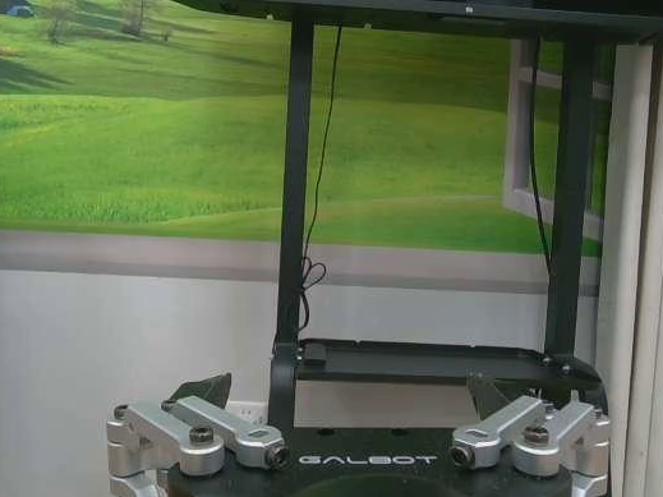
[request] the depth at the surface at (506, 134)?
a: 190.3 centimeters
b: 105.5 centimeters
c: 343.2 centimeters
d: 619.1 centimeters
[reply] b
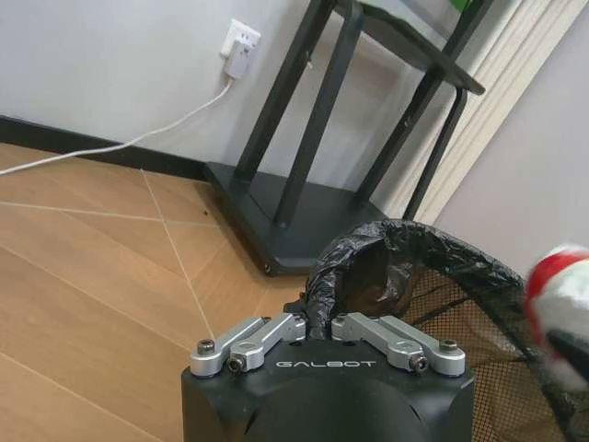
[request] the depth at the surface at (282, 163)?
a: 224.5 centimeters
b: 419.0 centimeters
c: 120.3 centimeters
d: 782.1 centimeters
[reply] c
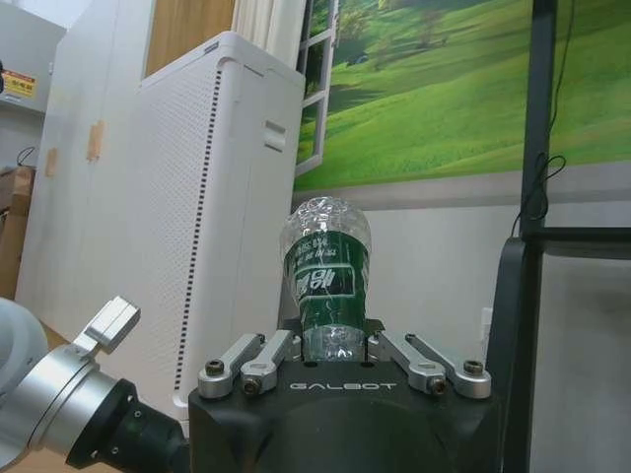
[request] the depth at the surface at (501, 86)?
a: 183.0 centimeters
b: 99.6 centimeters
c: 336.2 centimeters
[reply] b
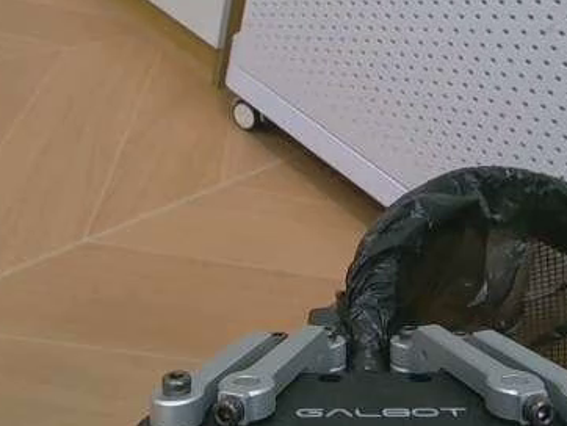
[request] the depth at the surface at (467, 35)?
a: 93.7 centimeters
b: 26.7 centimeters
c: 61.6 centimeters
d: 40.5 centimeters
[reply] c
